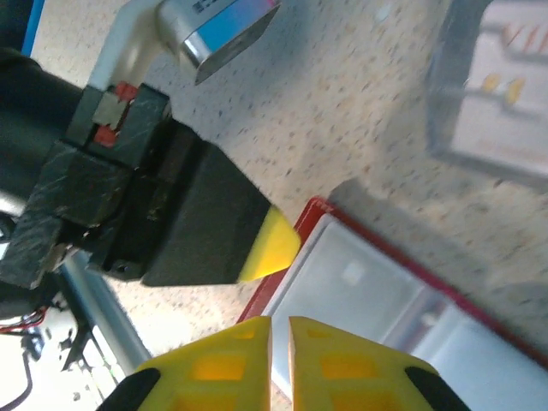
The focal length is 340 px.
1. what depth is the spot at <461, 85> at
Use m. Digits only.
0.139
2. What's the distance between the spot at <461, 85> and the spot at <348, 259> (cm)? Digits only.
9.1
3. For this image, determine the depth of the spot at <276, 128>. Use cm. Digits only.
20.4
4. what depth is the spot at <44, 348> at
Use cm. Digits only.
37.2
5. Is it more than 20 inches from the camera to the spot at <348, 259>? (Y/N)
N.
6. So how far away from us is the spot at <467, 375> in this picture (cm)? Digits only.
13.3
